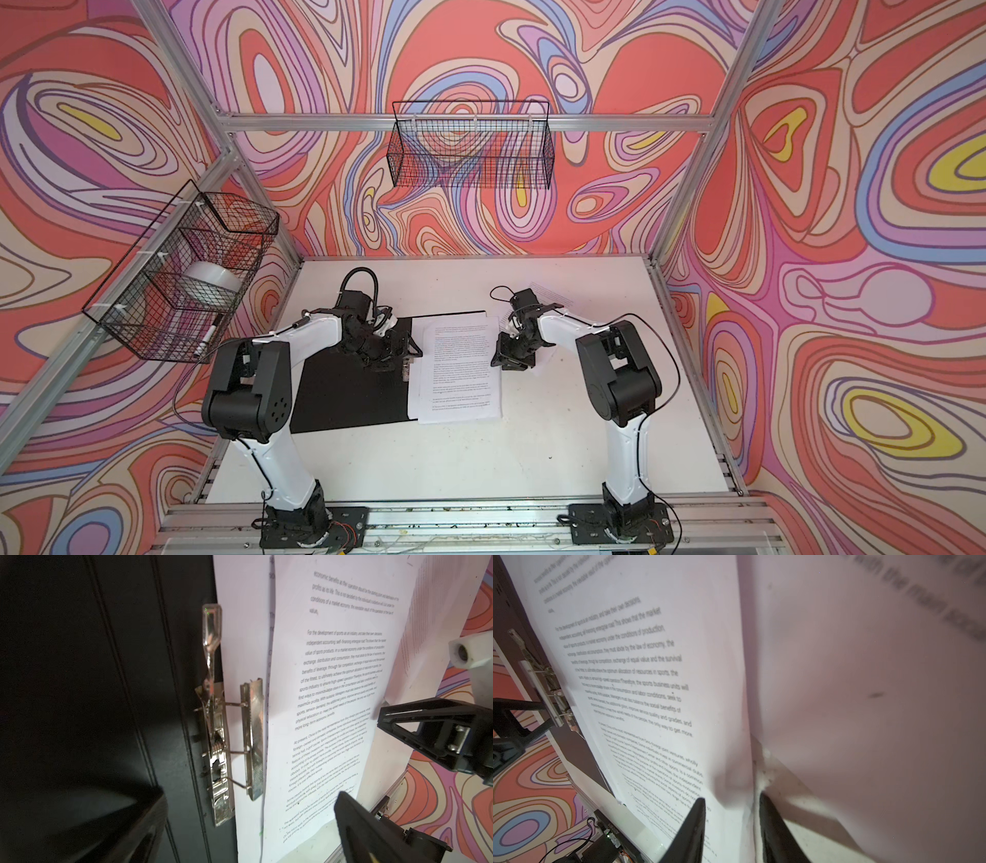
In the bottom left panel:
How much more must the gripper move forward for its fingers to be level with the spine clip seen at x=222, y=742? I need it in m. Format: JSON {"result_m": 0.019}
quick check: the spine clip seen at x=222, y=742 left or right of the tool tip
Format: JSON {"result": "left"}
